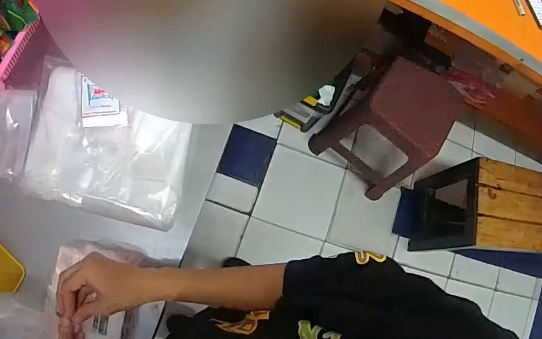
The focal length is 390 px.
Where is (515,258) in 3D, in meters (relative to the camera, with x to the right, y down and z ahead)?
(1.182, 0.461, 1.585)

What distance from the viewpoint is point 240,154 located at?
5.008 ft

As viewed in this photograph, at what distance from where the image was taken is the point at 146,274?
0.418m

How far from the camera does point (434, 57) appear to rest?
119.8 centimetres

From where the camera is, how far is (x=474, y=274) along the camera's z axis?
5.027ft

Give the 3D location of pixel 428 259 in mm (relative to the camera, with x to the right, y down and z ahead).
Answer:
(651, 384, 1491)

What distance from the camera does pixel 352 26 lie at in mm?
1186

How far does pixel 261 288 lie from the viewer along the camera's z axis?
40.9cm

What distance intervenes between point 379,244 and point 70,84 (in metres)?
1.268

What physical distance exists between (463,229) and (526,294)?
83.8 cm

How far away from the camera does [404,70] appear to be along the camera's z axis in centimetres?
117.2

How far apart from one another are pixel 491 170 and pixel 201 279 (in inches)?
42.86

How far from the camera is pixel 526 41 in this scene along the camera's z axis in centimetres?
78.5

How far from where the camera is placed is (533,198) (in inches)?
44.53

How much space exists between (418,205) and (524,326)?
913 millimetres

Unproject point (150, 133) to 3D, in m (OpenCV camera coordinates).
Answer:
(-0.181, -0.053, 0.567)
